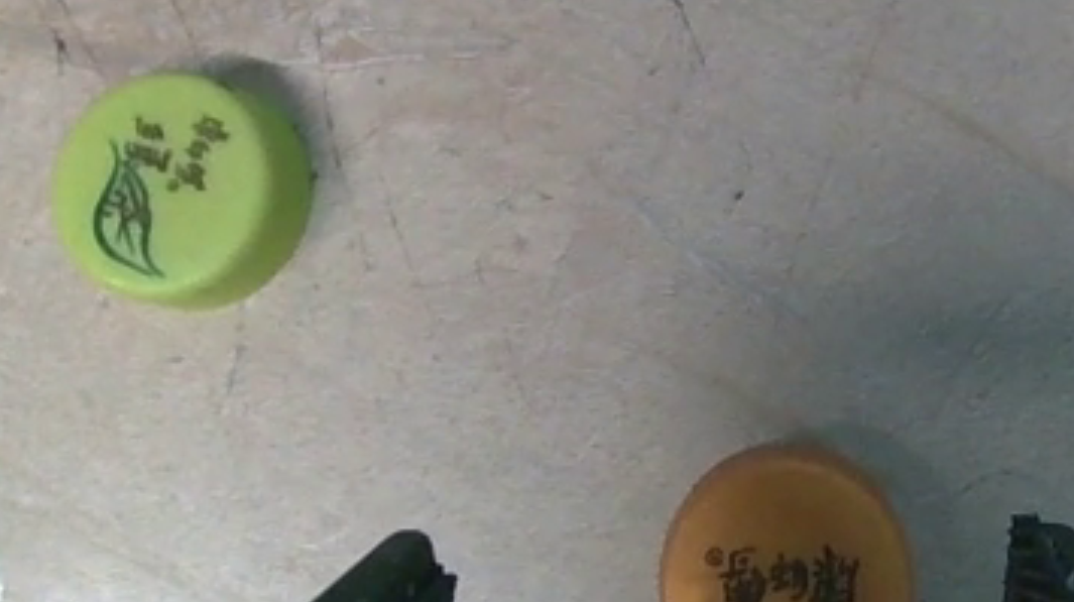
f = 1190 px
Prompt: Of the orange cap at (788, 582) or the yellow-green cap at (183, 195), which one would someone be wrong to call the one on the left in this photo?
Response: The orange cap

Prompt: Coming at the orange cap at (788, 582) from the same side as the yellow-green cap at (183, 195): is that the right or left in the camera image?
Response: Left

